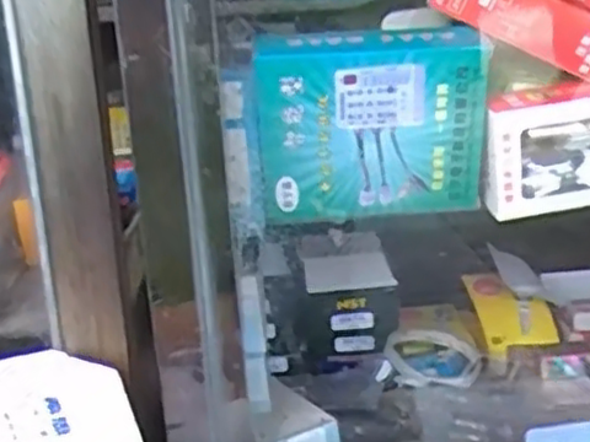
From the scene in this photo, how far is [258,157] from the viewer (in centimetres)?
50.6

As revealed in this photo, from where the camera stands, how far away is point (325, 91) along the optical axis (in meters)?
0.485

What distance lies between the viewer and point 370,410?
72.0cm

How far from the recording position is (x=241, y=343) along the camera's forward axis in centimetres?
52.9

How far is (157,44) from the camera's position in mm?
470

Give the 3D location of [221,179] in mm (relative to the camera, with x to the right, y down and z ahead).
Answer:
(-43, -24, 497)

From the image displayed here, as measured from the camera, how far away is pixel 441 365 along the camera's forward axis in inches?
32.72

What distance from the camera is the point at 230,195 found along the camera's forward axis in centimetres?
49.6

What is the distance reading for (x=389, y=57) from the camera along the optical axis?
1.585 feet

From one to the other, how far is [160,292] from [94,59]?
0.138m

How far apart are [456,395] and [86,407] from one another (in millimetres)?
395

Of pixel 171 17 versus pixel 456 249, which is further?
pixel 456 249

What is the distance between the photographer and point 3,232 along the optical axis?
637 mm

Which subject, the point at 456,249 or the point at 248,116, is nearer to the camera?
the point at 248,116

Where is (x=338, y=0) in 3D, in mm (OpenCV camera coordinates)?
(85, -427, 1614)

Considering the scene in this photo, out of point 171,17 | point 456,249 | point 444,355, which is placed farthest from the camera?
point 456,249

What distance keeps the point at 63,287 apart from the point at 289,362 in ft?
1.478

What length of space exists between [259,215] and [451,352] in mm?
409

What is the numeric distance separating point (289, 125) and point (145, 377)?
0.178 m

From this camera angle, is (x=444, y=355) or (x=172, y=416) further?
(x=444, y=355)

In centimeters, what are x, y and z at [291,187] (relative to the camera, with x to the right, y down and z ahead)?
(-0.2, -2.1, 52.2)

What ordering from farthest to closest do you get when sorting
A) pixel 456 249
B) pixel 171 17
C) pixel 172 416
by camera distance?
pixel 456 249 → pixel 172 416 → pixel 171 17

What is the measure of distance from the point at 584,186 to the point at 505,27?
0.111 m
